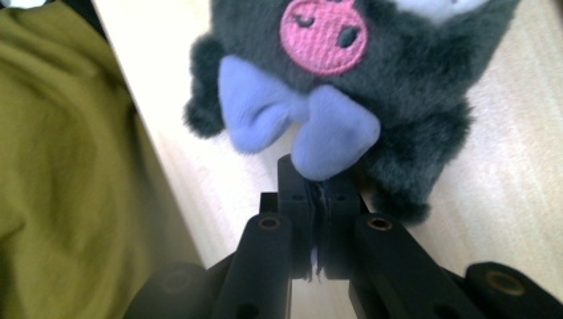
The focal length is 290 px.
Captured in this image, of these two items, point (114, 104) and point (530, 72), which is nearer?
point (530, 72)

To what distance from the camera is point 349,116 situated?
0.068 metres

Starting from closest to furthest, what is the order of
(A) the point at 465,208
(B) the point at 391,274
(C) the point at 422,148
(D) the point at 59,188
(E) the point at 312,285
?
(B) the point at 391,274 → (C) the point at 422,148 → (A) the point at 465,208 → (E) the point at 312,285 → (D) the point at 59,188

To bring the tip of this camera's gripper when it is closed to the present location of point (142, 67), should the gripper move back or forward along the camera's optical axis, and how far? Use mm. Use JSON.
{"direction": "forward", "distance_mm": 21}

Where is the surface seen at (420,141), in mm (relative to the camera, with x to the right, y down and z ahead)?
(36, -5, 75)

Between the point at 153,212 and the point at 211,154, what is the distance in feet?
0.336

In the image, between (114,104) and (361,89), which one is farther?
(114,104)

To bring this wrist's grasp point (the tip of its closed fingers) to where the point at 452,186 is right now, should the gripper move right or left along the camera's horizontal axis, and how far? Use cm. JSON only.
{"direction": "right", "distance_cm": 5.0}

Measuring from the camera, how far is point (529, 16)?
85 millimetres

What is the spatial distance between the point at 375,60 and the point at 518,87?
0.050m

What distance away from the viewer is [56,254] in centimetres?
19.1

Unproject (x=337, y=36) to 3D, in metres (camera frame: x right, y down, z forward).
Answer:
(0.015, -0.033, 0.077)

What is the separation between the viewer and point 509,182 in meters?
0.093

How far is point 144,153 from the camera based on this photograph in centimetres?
20.5

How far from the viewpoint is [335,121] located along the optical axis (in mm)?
69

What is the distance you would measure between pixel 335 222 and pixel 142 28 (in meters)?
0.121

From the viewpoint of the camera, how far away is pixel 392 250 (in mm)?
60

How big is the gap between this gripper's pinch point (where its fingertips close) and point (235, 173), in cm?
3.2

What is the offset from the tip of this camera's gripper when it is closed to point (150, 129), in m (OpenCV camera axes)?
(-0.071, -0.021, 0.025)

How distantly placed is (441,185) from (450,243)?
22 mm

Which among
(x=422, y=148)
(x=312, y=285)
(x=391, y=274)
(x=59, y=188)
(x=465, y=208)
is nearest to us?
(x=391, y=274)

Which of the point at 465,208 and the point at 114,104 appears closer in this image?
the point at 465,208

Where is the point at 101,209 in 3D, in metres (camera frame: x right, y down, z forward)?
(-0.124, 0.035, 0.198)

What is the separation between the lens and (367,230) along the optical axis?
6.8 centimetres

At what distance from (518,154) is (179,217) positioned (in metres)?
0.194

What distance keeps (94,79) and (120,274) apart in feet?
0.449

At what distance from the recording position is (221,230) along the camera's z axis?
135 mm
